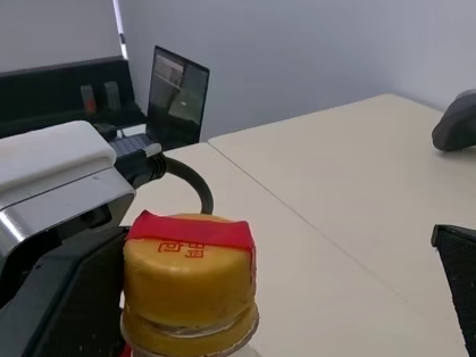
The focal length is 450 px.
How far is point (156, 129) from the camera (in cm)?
100.1
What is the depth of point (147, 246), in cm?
8.8
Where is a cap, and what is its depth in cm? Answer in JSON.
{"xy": [190, 308], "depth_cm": 8.7}
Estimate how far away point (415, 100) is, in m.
0.813
